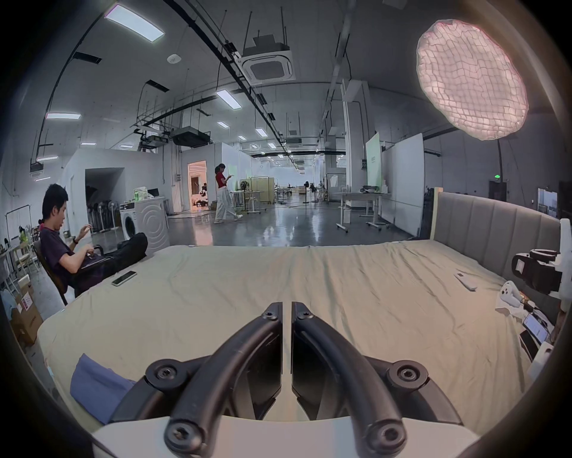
[request] What's the camera depth reading for the point at <419, 156> (m)? Tell me briefly.
[reply] About 2.04 metres.
[request] Next: the point at <385, 258> or the point at <418, 222>, which is closer to the camera? Answer in a sentence.
[reply] That would be the point at <385, 258>.
[request] Estimate the distance between the camera and the point at <183, 356>. I need it in m. Tell me briefly.
[reply] 0.28 metres from the camera.
[request] What's the depth of the point at <251, 215> in this frame (m)? Answer in a sentence.
[reply] I'd say 5.28 metres.
[request] Which has the larger depth value, the point at <150, 320> or the point at <366, 112>? Answer in a sentence.
[reply] The point at <366, 112>, it's more distant.
[request] What is the true 3D distance from the point at <419, 156> to the point at <183, 356> (m)? Tell me briefly.
[reply] roughly 3.33 metres
[request] Determine the distance from the point at <366, 112> to the point at <385, 258>. I need it in m. Answer in a sentence.
[reply] The distance is about 6.36 metres.
[request] distance from the point at <251, 215> to the point at <418, 222> (m)? Answer in a sentence.
[reply] They're about 4.47 metres apart.
